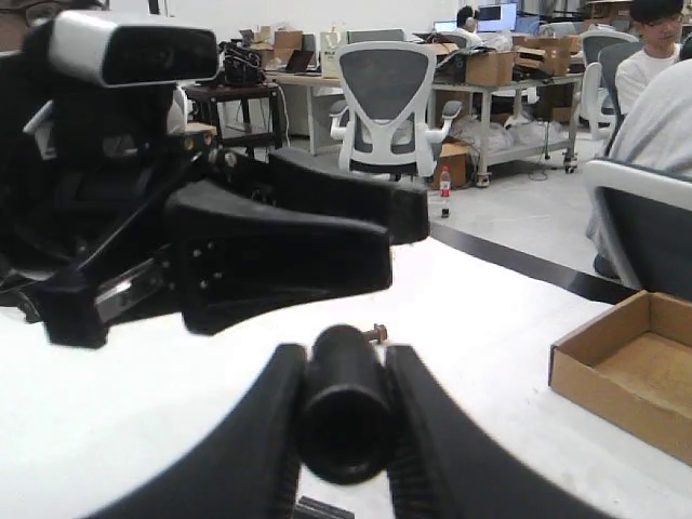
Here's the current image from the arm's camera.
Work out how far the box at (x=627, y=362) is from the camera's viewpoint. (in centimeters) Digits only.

46.8

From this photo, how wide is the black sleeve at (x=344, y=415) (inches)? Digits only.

0.6

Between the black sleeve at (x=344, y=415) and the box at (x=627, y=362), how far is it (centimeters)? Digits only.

45.6

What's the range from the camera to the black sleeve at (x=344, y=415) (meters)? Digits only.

0.093

